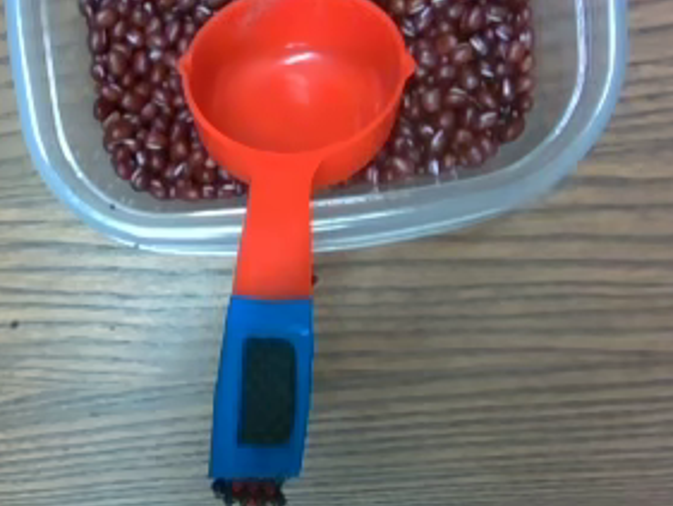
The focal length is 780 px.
The actual distance between point 173,329 and point 647,255 is close to 16.8 cm.
The actual distance between point 671,476 and point 96,428 is close to 20.9 cm.
The actual distance between point 609,315 and point 389,418 is close to 8.4 cm.
Relative to the camera, point 389,418 sits at a depth of 29.1 cm.
Point 609,315 appears at a camera distance of 29.2 cm.
In this image, the depth of point 439,264 is roughly 28.9 cm.
The scene depth at point 647,255 is 29.2 cm.
From the look of it, point 96,428 is 28.6 cm from the camera.
